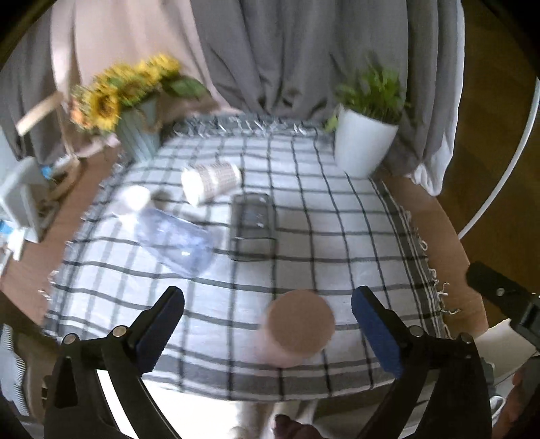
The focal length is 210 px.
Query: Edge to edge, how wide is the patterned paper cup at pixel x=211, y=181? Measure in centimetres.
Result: 5.8 cm
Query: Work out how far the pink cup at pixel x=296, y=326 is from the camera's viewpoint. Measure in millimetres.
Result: 147 mm
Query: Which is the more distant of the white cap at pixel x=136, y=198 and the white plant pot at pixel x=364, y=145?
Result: The white plant pot
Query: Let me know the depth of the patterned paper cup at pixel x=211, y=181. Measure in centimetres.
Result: 33.1 cm
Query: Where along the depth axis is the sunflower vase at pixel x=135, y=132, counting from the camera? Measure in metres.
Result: 0.378 m
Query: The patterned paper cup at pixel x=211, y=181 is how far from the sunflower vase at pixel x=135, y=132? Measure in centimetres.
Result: 27.0 cm
